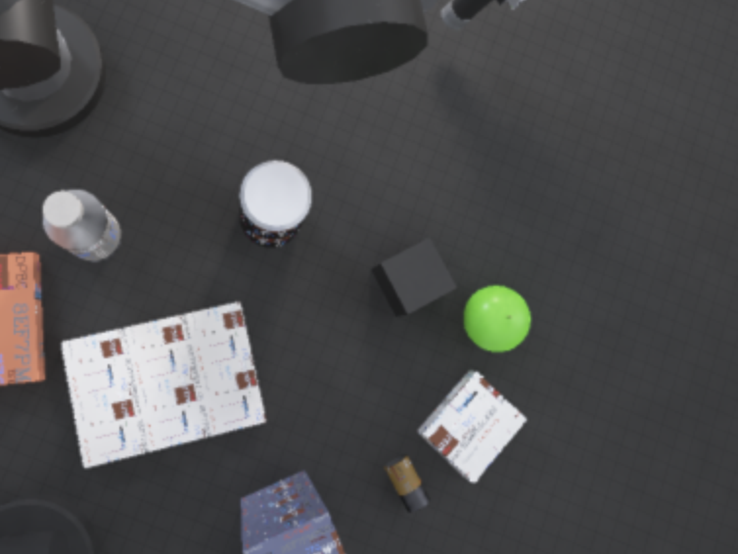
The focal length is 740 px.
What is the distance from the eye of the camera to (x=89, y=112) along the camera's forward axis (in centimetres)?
76.4

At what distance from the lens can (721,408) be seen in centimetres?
86.4

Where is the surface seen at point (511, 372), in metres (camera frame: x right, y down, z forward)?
(0.154, 0.103, 0.826)

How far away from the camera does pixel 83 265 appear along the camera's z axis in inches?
29.79

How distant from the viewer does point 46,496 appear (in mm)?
720

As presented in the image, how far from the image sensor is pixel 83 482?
0.74 metres

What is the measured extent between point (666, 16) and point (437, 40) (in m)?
0.29

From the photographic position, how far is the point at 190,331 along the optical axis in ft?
2.47

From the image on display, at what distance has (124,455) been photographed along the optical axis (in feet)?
2.40

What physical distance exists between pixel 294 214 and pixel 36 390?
1.052ft

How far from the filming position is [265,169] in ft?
2.22

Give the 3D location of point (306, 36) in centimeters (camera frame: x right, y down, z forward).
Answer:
(-4.1, -15.7, 47.3)
